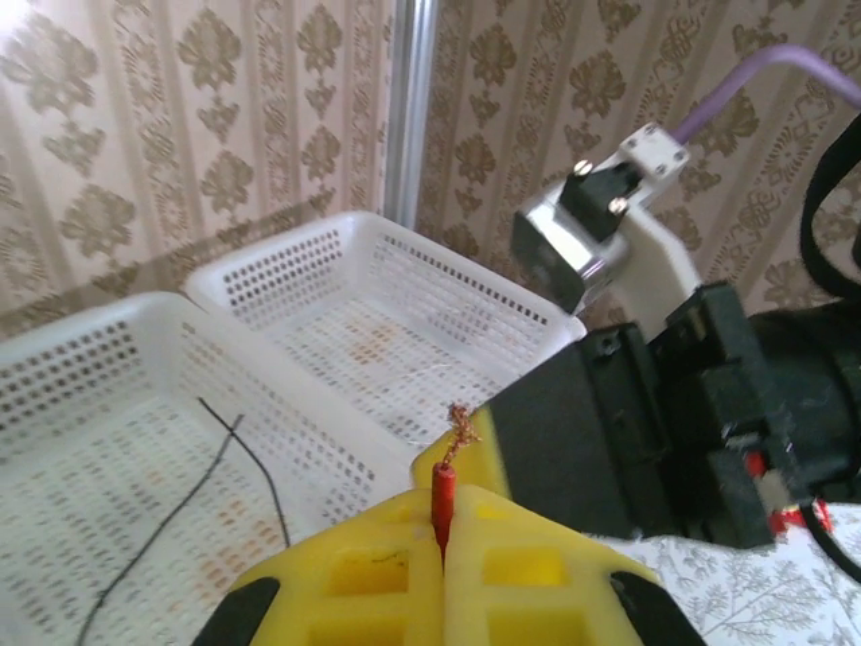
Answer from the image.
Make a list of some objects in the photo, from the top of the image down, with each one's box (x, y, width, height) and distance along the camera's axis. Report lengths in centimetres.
white plastic basket: [186, 213, 399, 238], 67.1 cm
white plastic basket: [0, 293, 412, 353], 48.6 cm

